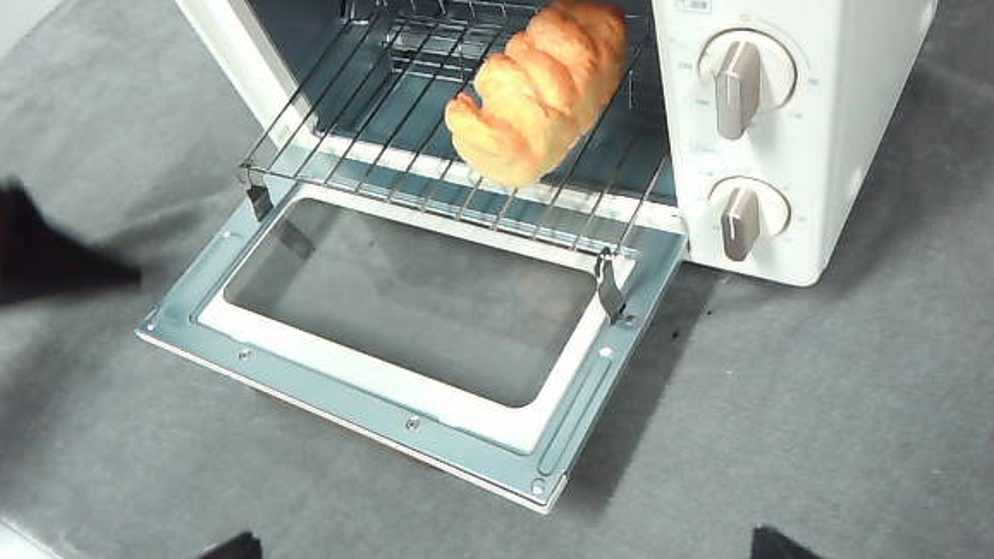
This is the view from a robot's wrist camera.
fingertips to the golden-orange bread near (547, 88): 0.295m
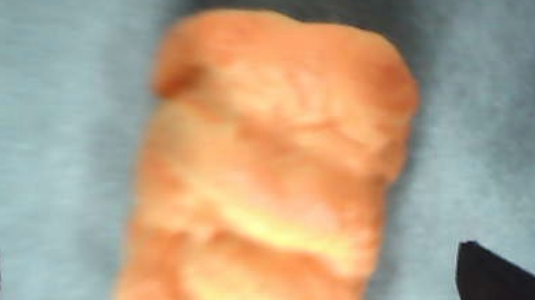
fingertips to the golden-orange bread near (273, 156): 0.023m
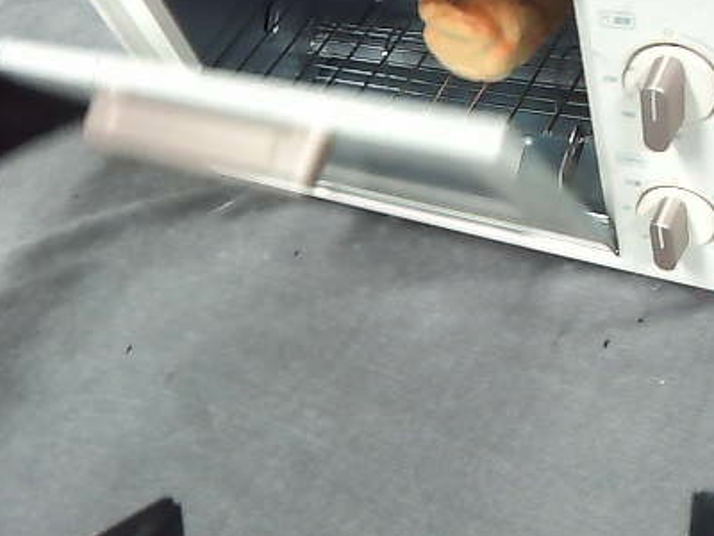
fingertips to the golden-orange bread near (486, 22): 0.316m
